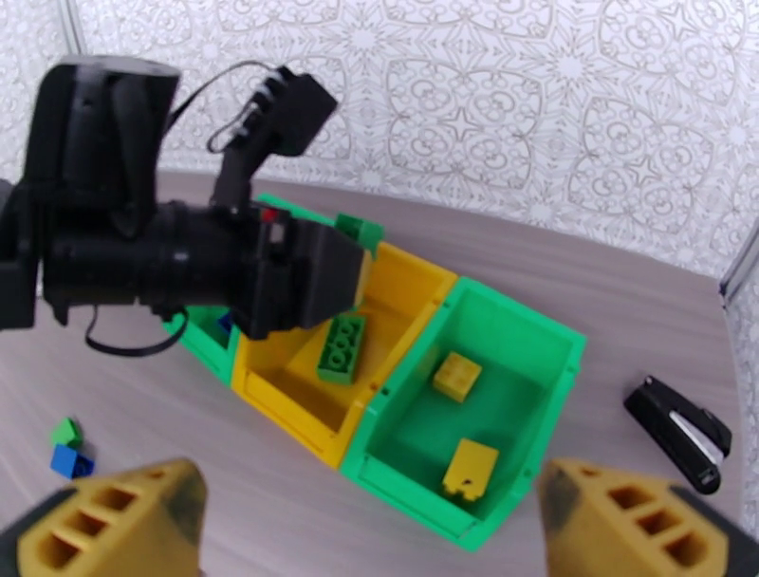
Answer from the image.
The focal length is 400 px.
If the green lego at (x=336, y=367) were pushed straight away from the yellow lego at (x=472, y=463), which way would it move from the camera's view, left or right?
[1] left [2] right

1

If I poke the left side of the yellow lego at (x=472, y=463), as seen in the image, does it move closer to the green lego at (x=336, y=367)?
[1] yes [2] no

2

